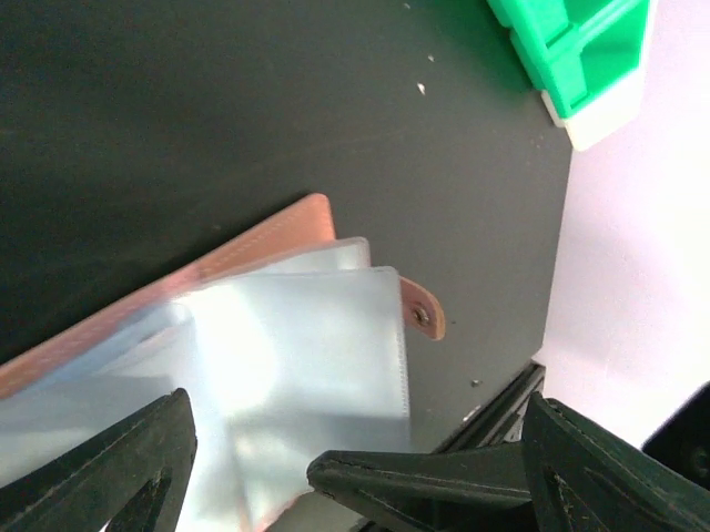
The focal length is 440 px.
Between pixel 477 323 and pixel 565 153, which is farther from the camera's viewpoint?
pixel 565 153

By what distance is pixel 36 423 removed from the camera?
0.290 feet

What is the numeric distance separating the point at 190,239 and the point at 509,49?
297 mm

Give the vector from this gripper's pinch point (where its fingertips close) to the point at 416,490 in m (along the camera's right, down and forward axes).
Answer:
(0.017, 0.032, 0.032)

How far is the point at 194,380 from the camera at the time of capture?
0.384ft

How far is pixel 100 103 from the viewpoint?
9.3cm

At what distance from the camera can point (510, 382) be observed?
513mm

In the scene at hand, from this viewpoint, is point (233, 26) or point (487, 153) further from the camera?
point (487, 153)

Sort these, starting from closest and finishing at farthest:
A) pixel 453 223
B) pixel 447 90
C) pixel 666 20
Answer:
pixel 447 90 < pixel 453 223 < pixel 666 20

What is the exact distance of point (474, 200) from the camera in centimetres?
29.8

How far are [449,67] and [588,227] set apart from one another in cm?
53.8

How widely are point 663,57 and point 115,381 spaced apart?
79.3cm

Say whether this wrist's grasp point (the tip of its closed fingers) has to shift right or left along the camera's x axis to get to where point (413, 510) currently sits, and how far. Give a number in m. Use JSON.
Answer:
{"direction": "right", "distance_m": 0.019}

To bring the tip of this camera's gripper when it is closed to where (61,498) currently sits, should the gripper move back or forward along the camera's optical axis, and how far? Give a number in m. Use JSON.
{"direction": "back", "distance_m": 0.041}

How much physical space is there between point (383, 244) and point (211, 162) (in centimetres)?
10.1

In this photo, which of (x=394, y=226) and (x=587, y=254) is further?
(x=587, y=254)

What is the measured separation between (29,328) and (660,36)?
0.814 m

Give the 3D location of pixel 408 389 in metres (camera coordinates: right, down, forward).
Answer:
(0.031, 0.070, 0.254)

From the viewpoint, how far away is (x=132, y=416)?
0.078 m

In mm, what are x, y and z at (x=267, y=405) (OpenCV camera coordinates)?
(-28, 43, 137)

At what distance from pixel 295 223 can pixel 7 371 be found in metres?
0.086

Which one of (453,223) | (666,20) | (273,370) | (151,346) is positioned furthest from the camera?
(666,20)

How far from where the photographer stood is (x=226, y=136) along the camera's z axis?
121mm

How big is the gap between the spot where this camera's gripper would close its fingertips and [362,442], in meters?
0.064

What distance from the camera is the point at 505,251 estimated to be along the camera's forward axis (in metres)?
0.389

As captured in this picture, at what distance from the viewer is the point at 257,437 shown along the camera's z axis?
0.139 m

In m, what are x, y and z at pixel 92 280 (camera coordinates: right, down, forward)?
(-0.059, 0.003, 0.097)
